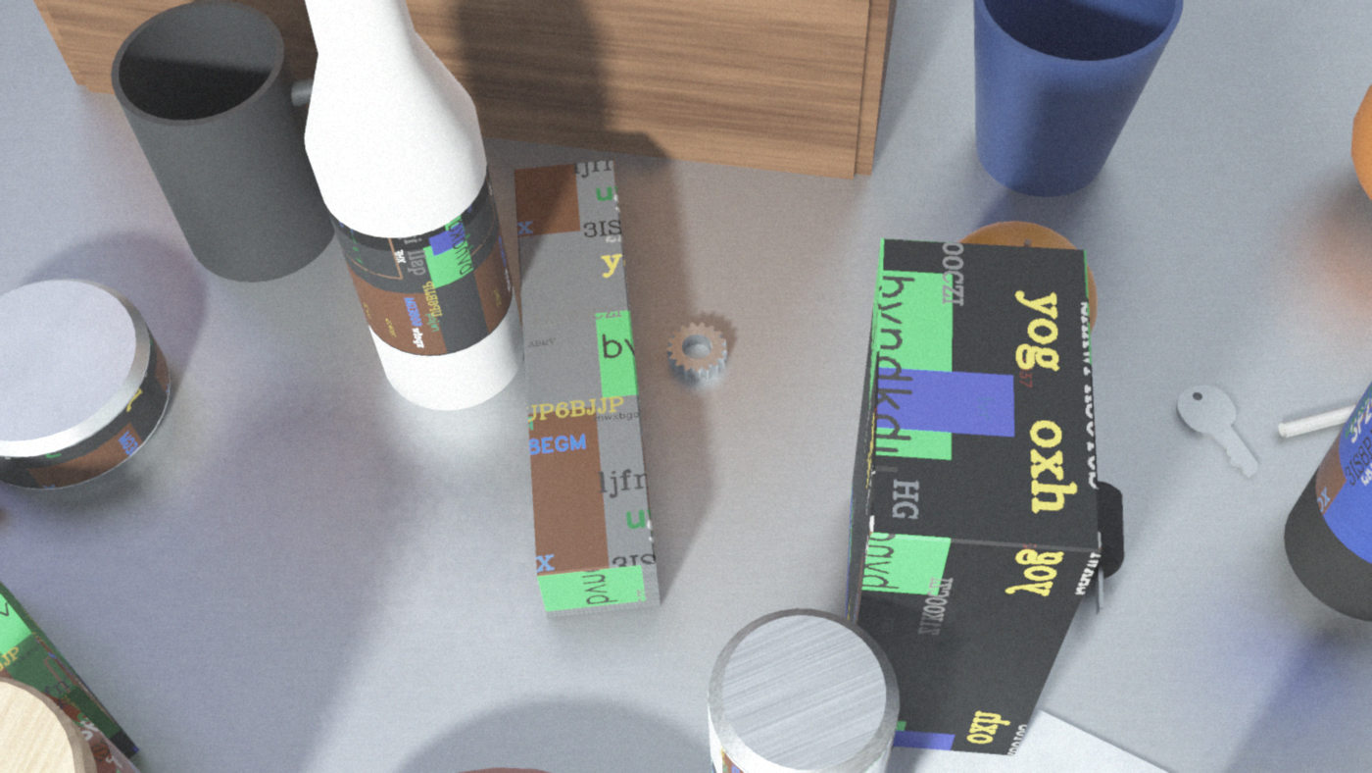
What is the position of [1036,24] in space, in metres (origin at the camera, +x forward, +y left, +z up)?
(0.687, -0.154, 0.159)

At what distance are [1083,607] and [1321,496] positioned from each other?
94mm

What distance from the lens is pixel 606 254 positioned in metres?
0.64

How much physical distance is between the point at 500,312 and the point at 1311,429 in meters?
0.33

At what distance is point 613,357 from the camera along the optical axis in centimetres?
60.7

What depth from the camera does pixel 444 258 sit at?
0.56 metres

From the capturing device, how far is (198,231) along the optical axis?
2.155ft

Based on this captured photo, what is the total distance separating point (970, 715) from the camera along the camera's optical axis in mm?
525

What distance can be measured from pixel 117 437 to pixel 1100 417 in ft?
1.29

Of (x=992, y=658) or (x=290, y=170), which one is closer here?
(x=992, y=658)

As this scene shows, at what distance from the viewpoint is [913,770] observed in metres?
0.55

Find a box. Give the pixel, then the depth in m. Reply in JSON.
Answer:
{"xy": [973, 483], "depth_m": 0.430}

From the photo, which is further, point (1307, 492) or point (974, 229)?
point (974, 229)

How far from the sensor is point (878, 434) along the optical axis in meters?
0.44

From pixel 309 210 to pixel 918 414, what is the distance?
0.33 metres

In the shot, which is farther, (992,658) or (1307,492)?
(1307,492)

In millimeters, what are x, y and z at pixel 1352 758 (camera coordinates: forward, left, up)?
(552, -236, -132)

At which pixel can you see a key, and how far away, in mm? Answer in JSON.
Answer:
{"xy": [1215, 423], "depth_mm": 624}

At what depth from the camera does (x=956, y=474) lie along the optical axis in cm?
43.1
